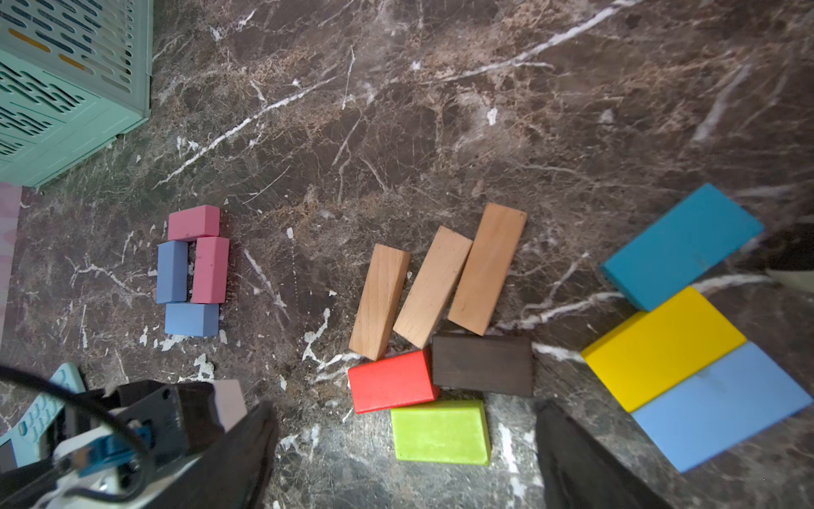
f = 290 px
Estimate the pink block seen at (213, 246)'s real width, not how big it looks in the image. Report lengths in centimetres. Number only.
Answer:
3.0
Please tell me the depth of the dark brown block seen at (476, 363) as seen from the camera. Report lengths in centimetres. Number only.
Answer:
17.5
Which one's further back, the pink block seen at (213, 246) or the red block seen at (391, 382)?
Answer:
pink block
